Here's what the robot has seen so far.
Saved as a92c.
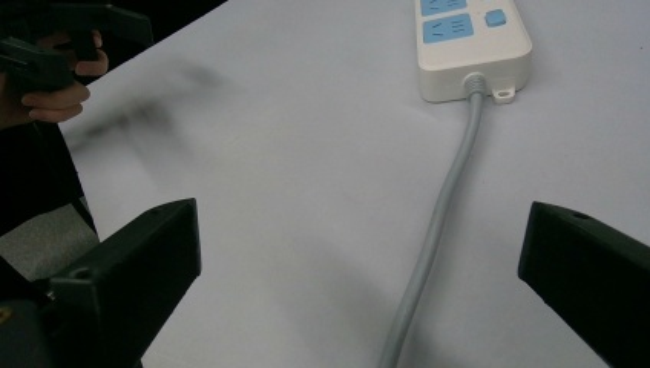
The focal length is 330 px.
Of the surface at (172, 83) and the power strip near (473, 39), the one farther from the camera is the surface at (172, 83).
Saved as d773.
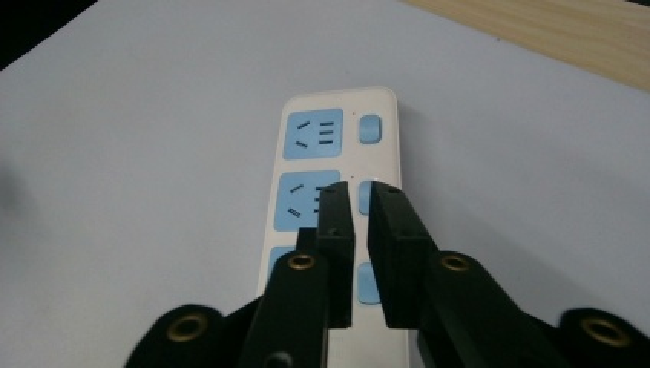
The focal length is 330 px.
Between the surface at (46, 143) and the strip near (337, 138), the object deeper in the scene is the surface at (46, 143).
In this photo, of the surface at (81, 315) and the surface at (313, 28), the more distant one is the surface at (313, 28).
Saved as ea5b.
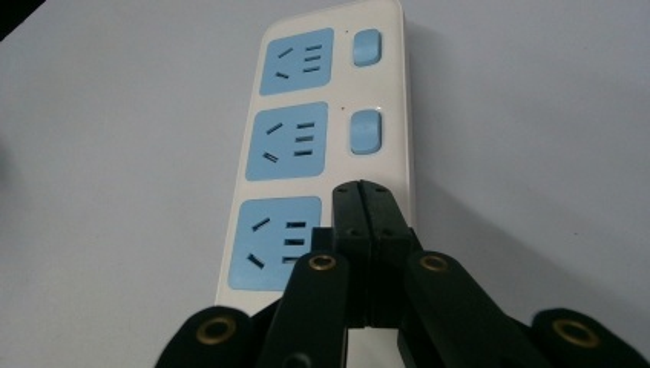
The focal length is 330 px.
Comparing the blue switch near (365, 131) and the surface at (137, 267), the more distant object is the surface at (137, 267).
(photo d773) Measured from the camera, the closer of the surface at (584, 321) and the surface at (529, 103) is the surface at (584, 321).
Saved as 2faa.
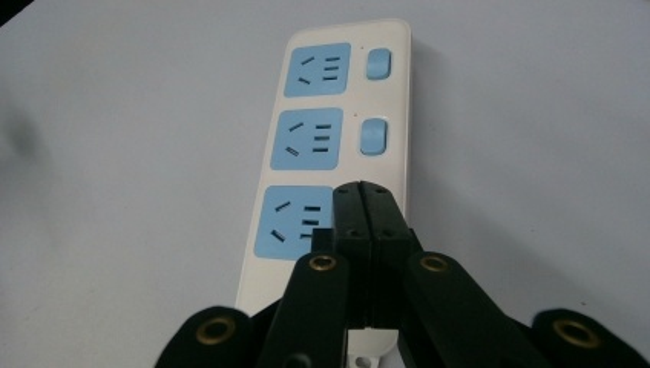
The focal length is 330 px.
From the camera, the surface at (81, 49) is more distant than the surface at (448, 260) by 23 centimetres.
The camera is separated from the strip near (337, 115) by 16 centimetres.
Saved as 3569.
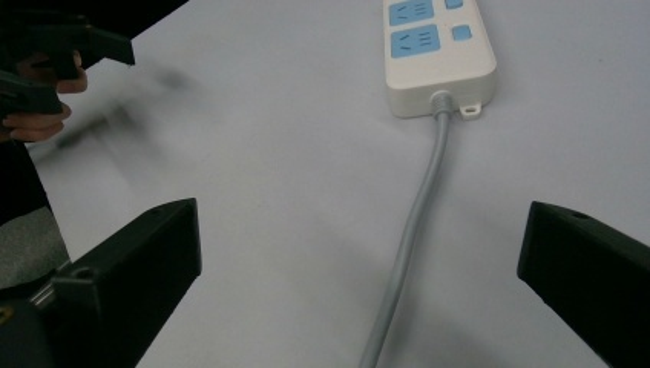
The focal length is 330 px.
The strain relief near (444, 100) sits 22 centimetres from the camera.
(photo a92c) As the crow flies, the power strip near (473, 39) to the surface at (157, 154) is 28 centimetres.
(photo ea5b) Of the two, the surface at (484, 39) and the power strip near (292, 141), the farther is the surface at (484, 39).
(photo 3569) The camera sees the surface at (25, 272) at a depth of 121 centimetres.
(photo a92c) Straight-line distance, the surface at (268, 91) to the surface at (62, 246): 139 centimetres.
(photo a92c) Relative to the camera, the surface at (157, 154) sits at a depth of 32 centimetres.
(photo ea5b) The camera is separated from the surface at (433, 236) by 13 centimetres.
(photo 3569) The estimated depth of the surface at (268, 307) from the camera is 19 centimetres.
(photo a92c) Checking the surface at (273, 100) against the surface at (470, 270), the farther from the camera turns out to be the surface at (273, 100).
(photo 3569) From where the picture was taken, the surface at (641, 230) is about 16 centimetres away.
